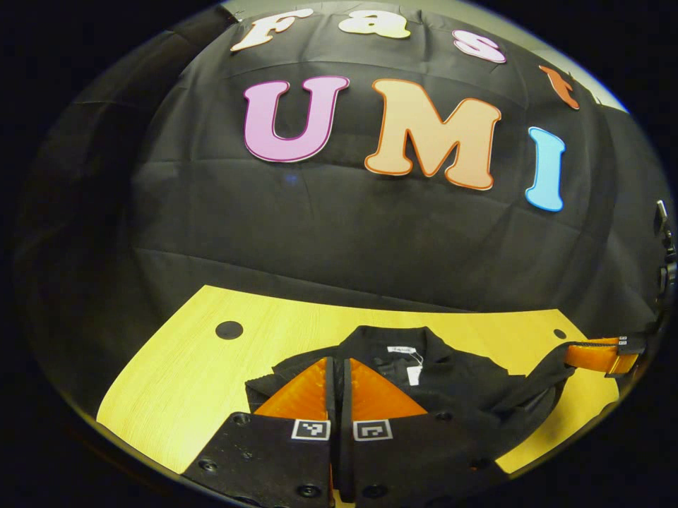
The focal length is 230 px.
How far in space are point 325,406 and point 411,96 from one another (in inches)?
24.77

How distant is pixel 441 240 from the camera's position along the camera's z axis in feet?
1.709

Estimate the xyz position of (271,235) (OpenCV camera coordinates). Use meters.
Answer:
(-0.180, -0.057, 0.576)

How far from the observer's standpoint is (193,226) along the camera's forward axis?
1.884ft

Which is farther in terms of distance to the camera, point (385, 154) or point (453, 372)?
point (385, 154)

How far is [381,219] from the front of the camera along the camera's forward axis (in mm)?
532

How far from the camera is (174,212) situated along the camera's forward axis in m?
0.552

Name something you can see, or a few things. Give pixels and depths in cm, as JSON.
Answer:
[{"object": "wooden table", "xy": [187, 382], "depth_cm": 20.6}, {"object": "black collared garment", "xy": [455, 382], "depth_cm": 25.4}]

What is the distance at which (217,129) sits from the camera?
0.491 meters

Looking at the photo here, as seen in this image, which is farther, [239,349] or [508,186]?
[508,186]

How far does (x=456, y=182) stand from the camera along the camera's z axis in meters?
0.467

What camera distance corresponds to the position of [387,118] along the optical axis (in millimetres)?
428

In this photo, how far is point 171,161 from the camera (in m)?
0.502

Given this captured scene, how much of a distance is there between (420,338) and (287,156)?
55.5 cm

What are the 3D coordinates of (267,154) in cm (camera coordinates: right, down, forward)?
(-18.8, -29.7, 51.2)

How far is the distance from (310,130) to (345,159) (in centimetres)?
12.6

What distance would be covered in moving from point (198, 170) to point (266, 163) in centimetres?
23.2

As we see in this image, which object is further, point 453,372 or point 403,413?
point 453,372
